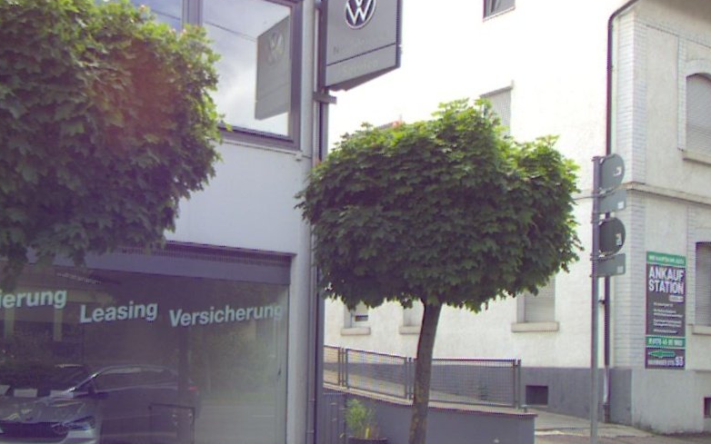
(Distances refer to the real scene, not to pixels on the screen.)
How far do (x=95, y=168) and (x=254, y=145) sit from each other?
5.38 m

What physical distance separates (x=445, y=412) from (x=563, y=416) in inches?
133

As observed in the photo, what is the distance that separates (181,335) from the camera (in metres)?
13.8

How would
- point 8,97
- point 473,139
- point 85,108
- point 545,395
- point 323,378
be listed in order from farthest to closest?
point 545,395
point 323,378
point 473,139
point 85,108
point 8,97

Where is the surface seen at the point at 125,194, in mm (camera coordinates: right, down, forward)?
(-1658, -203, 6339)

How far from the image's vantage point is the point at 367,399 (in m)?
13.4

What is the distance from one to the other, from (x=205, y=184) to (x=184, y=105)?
162 inches

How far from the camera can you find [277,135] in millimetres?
11873

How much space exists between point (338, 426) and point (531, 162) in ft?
19.8

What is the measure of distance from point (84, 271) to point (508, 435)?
29.6ft

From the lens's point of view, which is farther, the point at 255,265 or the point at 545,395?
the point at 545,395

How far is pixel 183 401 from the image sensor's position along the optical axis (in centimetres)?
1351

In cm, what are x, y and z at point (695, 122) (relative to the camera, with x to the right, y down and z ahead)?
(624, -172, 1880)

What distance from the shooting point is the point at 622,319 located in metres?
16.7

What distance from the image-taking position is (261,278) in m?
12.3

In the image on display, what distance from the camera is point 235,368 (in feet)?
41.3

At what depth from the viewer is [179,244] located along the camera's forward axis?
430 inches

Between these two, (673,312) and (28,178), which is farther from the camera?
(673,312)

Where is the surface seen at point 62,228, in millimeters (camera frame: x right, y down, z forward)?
(-2013, 23, 5979)

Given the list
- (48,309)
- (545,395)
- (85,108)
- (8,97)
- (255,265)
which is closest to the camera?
(8,97)

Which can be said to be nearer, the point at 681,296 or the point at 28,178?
the point at 28,178

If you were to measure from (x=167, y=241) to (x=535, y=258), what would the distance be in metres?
4.23

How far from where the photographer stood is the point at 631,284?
55.5 ft
